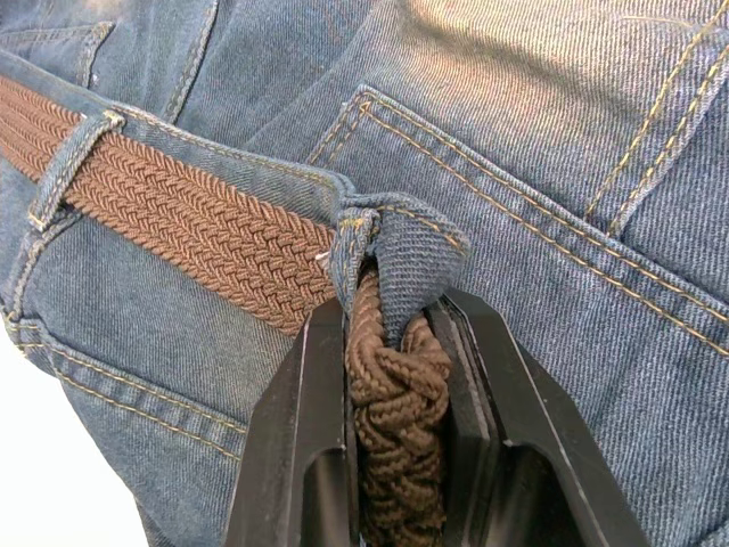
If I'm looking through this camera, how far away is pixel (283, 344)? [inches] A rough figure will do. 4
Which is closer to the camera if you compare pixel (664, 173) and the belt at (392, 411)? belt at (392, 411)
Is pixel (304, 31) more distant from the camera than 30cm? no
